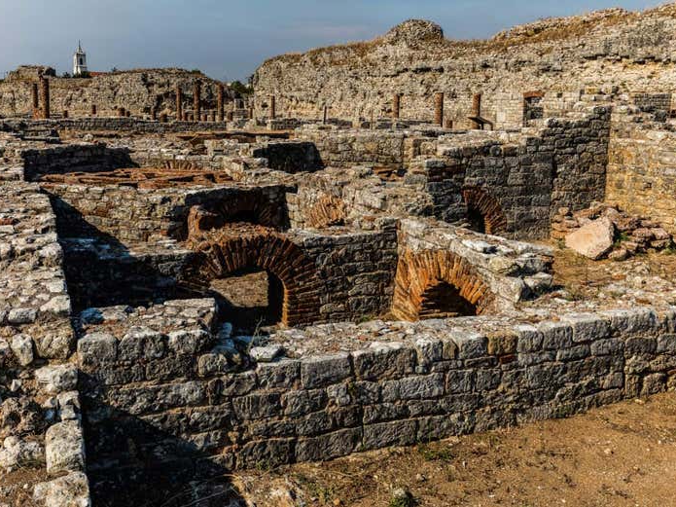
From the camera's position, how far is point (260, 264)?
8187 mm

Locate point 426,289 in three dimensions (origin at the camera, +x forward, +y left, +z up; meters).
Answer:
(8.13, -1.07, -0.44)

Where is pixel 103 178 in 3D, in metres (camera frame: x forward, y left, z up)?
(11.93, 4.16, 1.33)

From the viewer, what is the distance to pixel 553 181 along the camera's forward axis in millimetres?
14433

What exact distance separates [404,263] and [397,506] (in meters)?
4.49

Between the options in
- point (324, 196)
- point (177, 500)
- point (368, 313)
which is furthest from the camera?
point (324, 196)

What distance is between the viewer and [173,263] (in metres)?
7.79

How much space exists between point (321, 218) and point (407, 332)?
5.74m

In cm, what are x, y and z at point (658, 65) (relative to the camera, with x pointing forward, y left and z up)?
(2091, -999, 584)

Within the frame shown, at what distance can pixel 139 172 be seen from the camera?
13.1m

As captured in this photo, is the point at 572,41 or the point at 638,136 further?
the point at 572,41

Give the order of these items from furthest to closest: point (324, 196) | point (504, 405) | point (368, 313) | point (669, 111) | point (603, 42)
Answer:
point (603, 42), point (669, 111), point (324, 196), point (368, 313), point (504, 405)

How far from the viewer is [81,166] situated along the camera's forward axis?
566 inches

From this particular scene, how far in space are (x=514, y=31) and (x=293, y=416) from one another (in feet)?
91.5

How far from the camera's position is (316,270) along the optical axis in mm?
8398

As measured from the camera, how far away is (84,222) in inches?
391

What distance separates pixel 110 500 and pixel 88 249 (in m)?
3.81

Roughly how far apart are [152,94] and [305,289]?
1513 inches

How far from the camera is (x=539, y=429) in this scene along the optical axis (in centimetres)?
545

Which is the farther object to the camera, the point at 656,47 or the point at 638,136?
the point at 656,47

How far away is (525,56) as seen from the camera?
25708 millimetres

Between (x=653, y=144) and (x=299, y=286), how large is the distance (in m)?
9.10
